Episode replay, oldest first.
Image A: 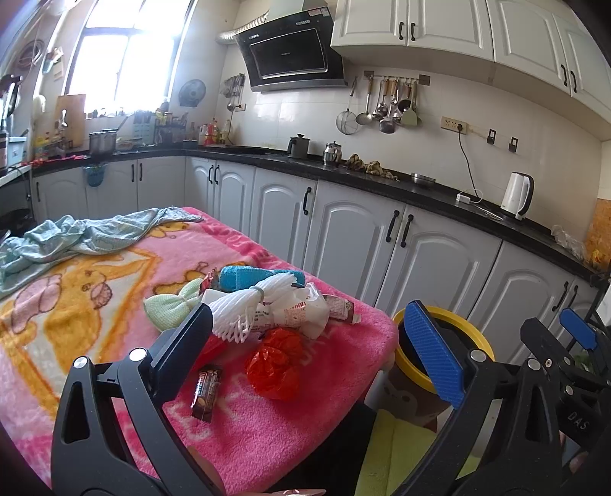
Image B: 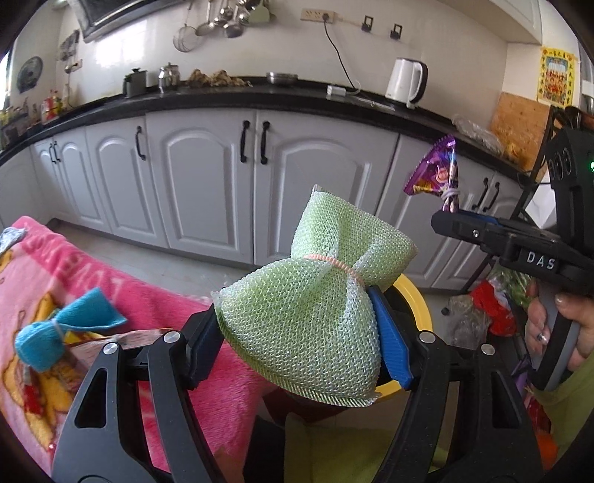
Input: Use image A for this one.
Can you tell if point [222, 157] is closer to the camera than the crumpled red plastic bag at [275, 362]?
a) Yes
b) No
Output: b)
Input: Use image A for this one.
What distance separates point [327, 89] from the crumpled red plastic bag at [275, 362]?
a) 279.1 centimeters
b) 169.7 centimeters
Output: b)
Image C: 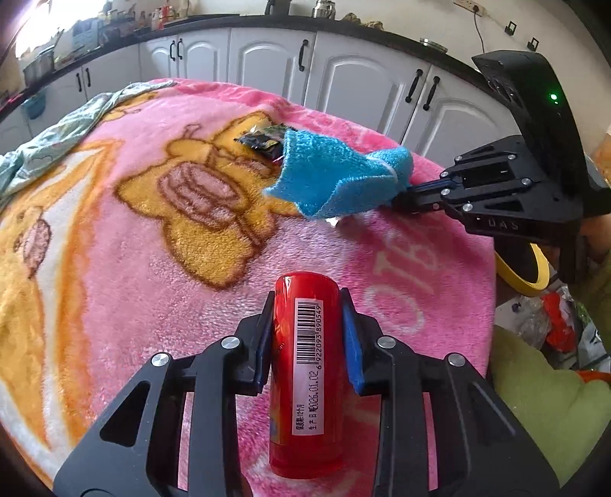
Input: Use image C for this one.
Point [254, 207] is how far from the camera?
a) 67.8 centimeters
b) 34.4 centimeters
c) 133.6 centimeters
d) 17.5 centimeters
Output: d)
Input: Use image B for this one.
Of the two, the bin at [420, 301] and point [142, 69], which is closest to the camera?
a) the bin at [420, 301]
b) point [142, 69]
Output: a)
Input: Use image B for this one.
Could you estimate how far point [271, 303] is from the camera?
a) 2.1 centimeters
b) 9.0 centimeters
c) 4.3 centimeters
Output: b)
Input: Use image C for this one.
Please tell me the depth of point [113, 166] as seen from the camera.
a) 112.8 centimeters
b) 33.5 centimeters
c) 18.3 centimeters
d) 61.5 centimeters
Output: c)
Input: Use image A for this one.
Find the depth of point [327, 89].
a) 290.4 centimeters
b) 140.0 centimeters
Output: b)
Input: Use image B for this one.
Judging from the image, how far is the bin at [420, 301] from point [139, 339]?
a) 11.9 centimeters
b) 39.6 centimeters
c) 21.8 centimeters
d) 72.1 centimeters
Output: b)
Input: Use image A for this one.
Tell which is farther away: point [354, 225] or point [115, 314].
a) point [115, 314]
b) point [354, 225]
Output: b)
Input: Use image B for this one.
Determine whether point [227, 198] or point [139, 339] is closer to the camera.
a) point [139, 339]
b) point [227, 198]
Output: a)
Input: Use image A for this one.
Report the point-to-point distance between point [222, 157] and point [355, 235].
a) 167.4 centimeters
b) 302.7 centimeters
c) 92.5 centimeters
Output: c)
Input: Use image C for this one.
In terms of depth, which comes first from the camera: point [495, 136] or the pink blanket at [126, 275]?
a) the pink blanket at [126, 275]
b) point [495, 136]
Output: a)
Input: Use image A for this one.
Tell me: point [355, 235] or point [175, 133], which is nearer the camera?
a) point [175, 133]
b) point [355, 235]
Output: b)
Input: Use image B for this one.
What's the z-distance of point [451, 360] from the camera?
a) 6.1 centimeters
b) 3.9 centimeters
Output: a)
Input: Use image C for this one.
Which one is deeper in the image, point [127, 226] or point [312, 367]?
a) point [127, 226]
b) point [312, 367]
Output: a)
